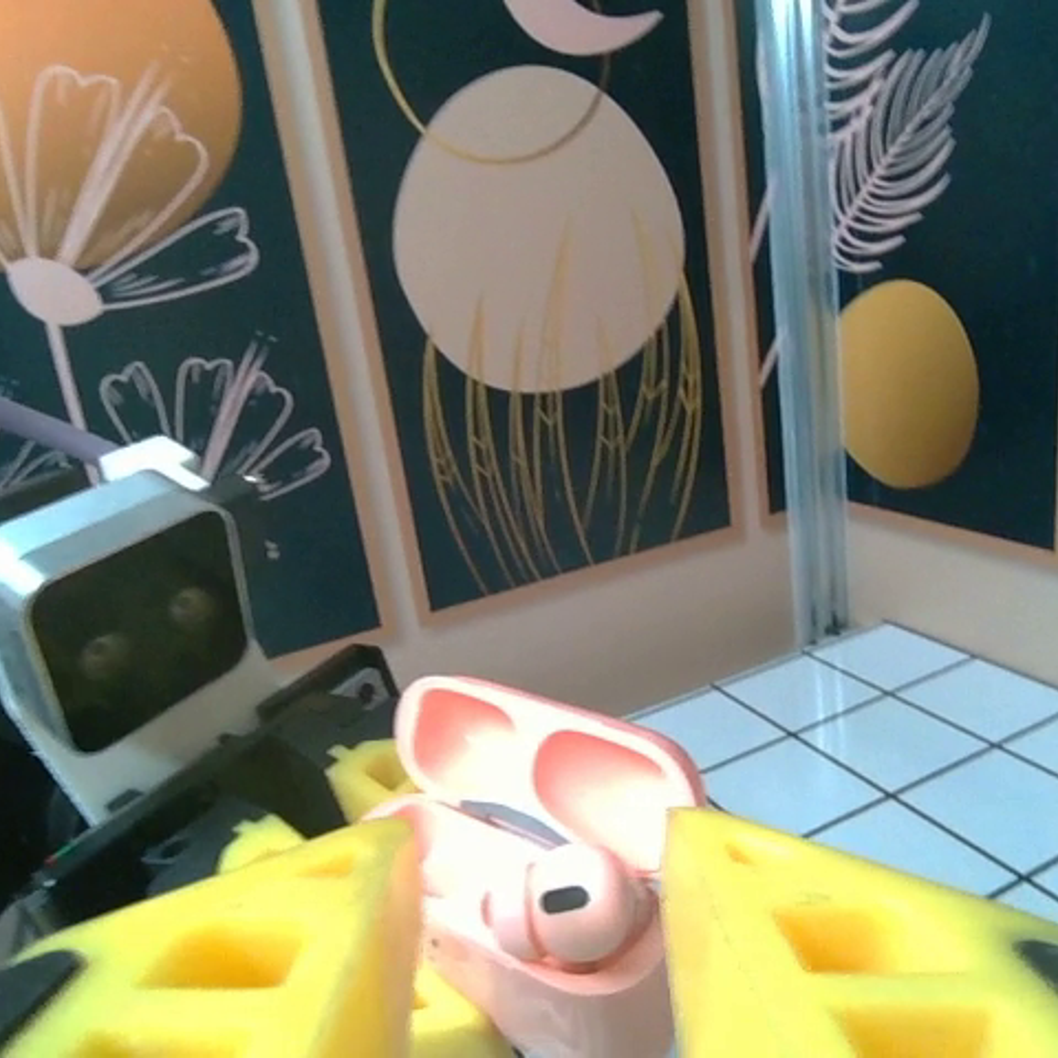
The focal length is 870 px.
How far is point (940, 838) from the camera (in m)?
0.541
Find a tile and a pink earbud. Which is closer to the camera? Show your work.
Tile: pixel (1012, 810), depth ≈ 55.4 cm
Pink earbud: pixel (571, 909), depth ≈ 11.6 cm
Comparison: 11.6 < 55.4
Answer: pink earbud
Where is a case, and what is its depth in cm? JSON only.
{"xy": [492, 754], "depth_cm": 15.1}
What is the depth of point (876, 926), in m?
0.070
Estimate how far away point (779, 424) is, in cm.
84.0
